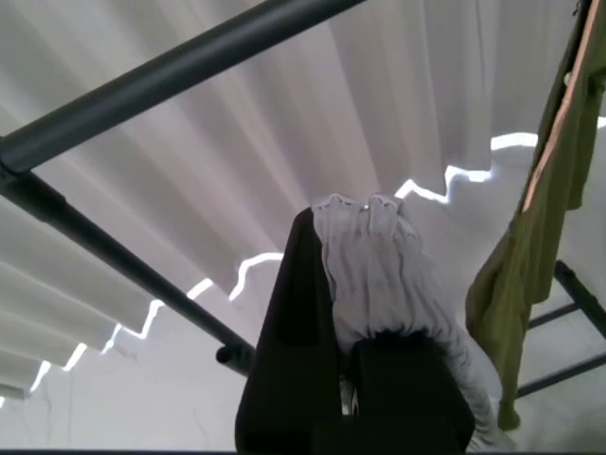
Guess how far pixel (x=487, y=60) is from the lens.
About 1120mm.
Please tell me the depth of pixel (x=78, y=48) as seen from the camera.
About 757mm.
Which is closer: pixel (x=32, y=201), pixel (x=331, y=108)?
Pixel (x=32, y=201).
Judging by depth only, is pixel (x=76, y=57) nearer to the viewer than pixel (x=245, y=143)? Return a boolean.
True
